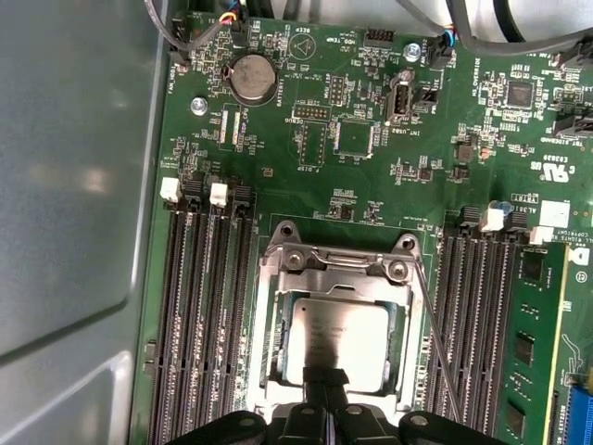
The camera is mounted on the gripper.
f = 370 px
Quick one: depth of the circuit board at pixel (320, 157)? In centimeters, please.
16.8 centimeters.
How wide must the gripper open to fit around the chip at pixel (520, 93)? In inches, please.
0.5 inches.
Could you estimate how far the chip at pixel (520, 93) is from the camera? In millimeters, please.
167 millimeters.
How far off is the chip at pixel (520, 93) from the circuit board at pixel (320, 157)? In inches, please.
3.8 inches.
